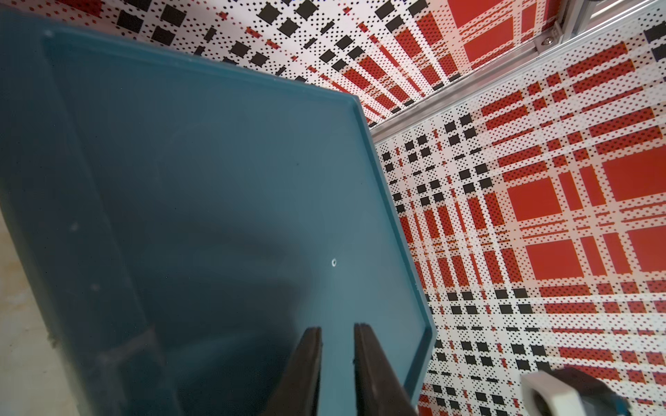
Operator: Of the point at [329, 153] and the point at [124, 136], which lies nearer to the camera?
Robot: The point at [124, 136]
Operator: The point at [319, 343] is how far from the camera? In mm, please.
Robot: 84 mm
Operator: the depth at the point at [68, 156]? In mm, please.
Robot: 61 mm
Operator: What distance is the point at [545, 29] from the camera at? In mm, please.
Robot: 400 mm
Operator: depth check: the point at [105, 187] beyond the point at [386, 92]?
Robot: No
